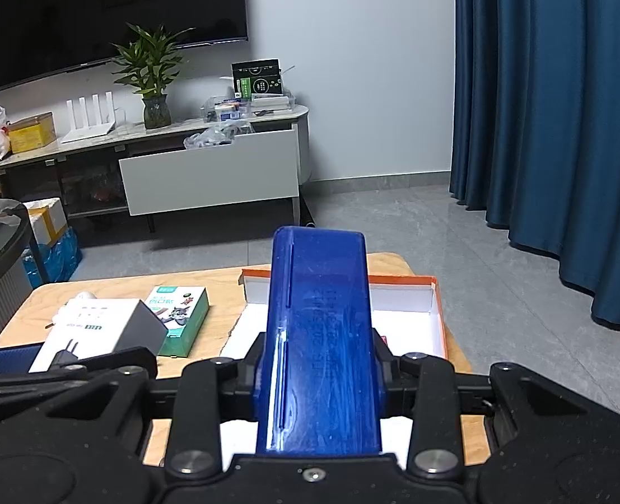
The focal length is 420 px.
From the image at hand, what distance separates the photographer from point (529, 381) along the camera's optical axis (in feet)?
0.263

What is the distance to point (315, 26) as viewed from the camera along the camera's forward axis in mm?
1589

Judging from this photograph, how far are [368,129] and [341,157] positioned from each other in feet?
0.595

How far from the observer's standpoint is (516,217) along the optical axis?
1.372 meters

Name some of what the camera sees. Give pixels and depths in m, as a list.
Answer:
- blue plastic case [319, 339]: 0.096 m
- adapter box [98, 329]: 0.147 m
- TV cabinet [211, 178]: 1.370 m

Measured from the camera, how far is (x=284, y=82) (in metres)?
1.701

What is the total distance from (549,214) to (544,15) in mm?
673

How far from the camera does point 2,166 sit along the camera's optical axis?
1.309 m

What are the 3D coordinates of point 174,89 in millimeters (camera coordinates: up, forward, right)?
(706, 1656, -593)

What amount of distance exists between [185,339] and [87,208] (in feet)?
4.353

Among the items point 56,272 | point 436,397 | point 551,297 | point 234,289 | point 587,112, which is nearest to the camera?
point 436,397

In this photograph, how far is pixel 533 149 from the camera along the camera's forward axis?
48.35 inches

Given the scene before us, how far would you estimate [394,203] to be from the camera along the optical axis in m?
1.837

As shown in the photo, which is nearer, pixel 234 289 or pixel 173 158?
pixel 234 289

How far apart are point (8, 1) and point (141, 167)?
3.841 feet

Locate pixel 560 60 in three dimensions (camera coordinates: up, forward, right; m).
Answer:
(0.597, 1.032, 0.785)

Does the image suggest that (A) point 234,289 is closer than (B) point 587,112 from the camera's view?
Yes

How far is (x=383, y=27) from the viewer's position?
1.608m
